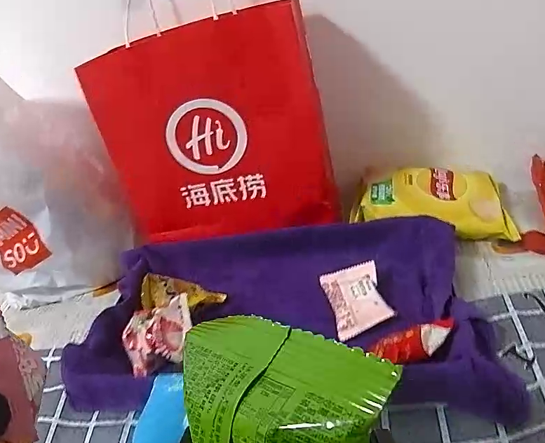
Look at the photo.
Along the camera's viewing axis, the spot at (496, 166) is 52.1 centimetres out.
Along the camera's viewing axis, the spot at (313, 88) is 40.5 centimetres out.
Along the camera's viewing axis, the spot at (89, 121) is 54.0 centimetres out.
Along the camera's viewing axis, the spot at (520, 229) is 45.6 centimetres out.
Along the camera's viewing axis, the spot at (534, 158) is 50.1 centimetres out.
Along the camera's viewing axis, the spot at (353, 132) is 52.8 centimetres out.
